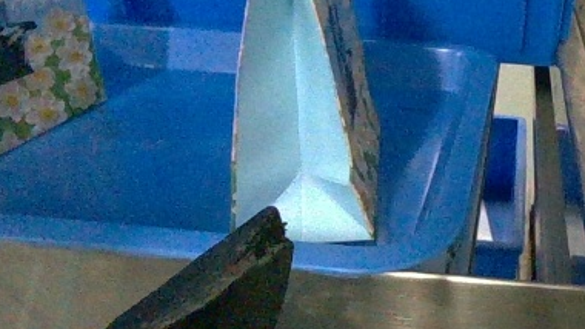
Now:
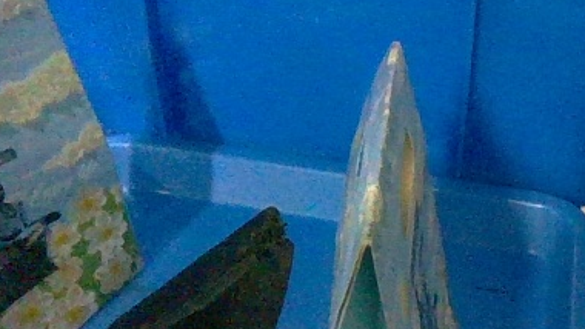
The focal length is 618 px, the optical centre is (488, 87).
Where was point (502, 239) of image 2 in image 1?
[422, 83]
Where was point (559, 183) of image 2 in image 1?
[470, 41]
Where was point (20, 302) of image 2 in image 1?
[2, 88]
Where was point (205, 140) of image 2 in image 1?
[162, 20]
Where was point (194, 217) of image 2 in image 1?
[151, 77]
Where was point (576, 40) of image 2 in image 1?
out of view
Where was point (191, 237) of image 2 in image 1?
[149, 87]
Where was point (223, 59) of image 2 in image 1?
out of view
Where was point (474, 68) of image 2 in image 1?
out of view
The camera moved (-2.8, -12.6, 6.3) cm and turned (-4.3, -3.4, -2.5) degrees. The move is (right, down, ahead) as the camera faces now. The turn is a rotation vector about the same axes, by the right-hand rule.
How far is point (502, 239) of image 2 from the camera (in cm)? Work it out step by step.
In image 1: (422, 83)
Lens distortion: small
With the camera's turn undone = (422, 83) rotated by (4.3, 3.4, 2.5) degrees = (460, 35)
Parallax in y = 35 - 239 = -204 px
Pixels from centre = 35 - 87 = -52 px
Depth = (focal length * move down - pixels from centre * move ahead) / parallax = (618 * (-12.6) - (-52) * 6.3) / (-204) = (-7786.8 - (-327.6)) / (-204) = -7459.2 / (-204) = 36.6 cm
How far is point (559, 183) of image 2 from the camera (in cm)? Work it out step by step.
In image 1: (470, 41)
Lens distortion: small
With the camera's turn undone = (470, 41) rotated by (4.3, 3.4, 2.5) degrees = (510, -6)
Parallax in y = -6 - 183 = -189 px
Pixels from centre = -6 - 87 = -93 px
Depth = (focal length * move down - pixels from centre * move ahead) / parallax = (618 * (-12.6) - (-93) * 6.3) / (-189) = (-7786.8 - (-585.9)) / (-189) = -7200.9 / (-189) = 38.1 cm
